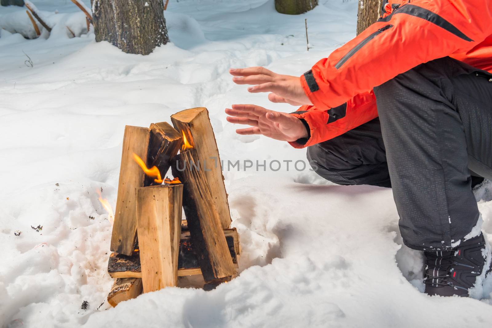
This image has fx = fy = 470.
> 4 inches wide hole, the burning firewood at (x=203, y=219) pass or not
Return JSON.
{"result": true}
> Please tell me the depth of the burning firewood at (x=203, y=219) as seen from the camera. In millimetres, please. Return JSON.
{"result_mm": 996}
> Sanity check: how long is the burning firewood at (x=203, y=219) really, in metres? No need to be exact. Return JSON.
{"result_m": 0.28}
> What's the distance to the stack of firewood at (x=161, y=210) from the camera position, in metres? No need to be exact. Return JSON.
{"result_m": 0.94}
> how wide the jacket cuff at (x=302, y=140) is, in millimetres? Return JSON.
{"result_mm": 89}
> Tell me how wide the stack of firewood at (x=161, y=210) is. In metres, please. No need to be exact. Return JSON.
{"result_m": 0.25}
